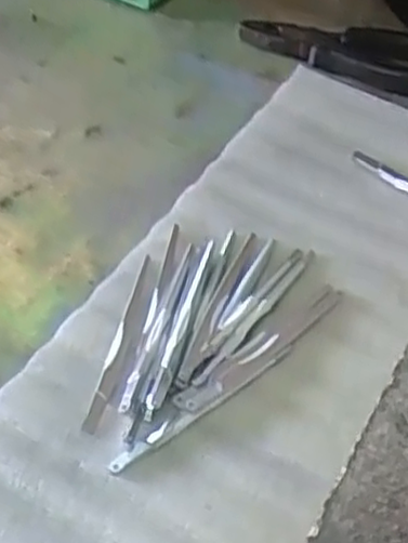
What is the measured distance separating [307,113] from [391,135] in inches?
2.08

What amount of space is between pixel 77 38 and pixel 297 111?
0.169 meters

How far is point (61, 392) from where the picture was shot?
36.0 centimetres

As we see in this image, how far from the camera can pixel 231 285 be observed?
398 millimetres

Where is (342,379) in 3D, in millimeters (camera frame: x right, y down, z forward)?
(66, 51, 361)

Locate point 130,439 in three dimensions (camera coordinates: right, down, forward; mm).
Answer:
(-32, 74, 341)

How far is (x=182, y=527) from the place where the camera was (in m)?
0.316

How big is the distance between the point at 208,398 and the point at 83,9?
1.094 ft

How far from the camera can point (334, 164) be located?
0.454m

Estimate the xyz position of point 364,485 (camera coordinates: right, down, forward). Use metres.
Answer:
(0.057, 0.076, 0.268)

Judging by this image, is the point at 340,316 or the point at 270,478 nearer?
the point at 270,478

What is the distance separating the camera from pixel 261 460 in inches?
13.20

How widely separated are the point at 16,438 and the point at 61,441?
0.064ft

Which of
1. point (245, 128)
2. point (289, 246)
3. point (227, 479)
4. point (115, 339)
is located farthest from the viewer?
point (245, 128)

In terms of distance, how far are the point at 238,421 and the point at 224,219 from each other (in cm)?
12.5

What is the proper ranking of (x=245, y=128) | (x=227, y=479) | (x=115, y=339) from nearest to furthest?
(x=227, y=479) → (x=115, y=339) → (x=245, y=128)

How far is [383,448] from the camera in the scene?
0.277 m

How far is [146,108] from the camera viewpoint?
495mm

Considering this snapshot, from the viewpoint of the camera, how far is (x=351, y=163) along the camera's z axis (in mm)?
454

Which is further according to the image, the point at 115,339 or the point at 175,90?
the point at 175,90

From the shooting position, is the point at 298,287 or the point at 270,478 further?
the point at 298,287

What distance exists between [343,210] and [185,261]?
95 millimetres

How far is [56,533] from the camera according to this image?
0.317 metres
